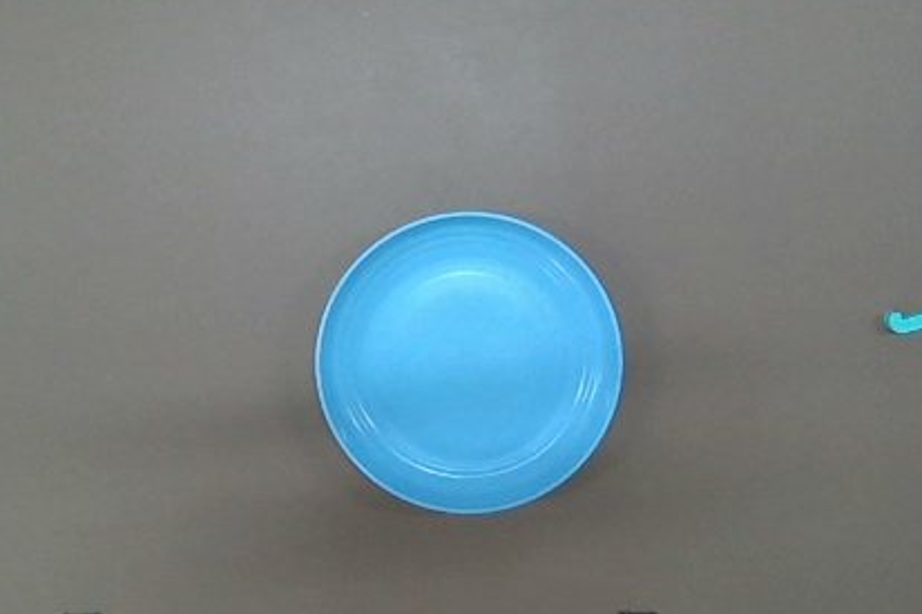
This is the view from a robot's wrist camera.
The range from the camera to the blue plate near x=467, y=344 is 573 millimeters.
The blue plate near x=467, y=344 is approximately 195 millimeters in width.
